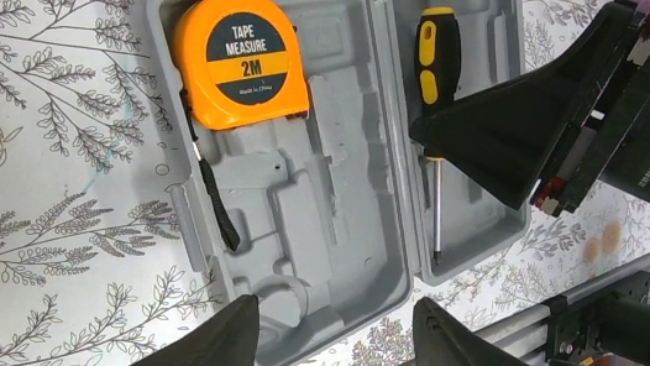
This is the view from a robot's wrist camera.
> After a horizontal flip of this photo, the tape measure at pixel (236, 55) would be on which side of the gripper: left or right?
right
> As the wrist camera sees it, which direction, right or left, takes the gripper away from contact with the tape measure?
right
